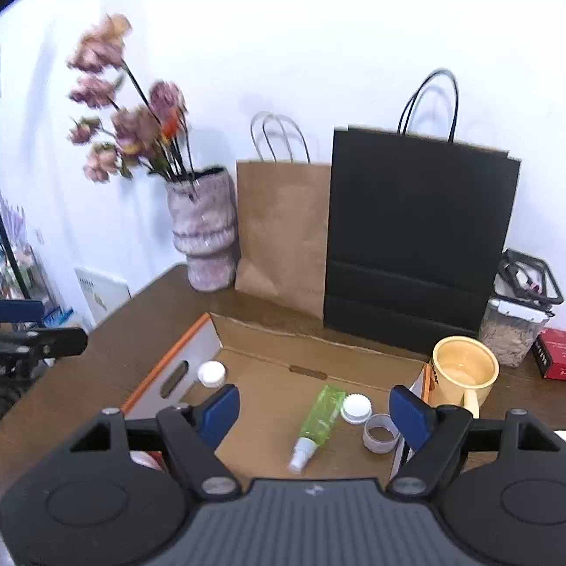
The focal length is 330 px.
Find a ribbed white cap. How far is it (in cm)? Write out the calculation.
Pixel: (355, 408)
Endpoints: (340, 409), (372, 409)
Size in pixels = 372 − 340 = 32 px
Actual size ≈ 4.2 cm
Depth = focal length × actual size / size in pixels = 330 × 4.2 / 32 = 43.3 cm
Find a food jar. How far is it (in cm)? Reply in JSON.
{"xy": [514, 331], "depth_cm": 43.9}
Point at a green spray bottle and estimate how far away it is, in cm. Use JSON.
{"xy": [321, 414], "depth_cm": 39.4}
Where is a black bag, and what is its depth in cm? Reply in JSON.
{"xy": [414, 235], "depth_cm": 42.4}
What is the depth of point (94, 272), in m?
1.055
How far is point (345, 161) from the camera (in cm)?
40.8
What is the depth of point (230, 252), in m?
0.647
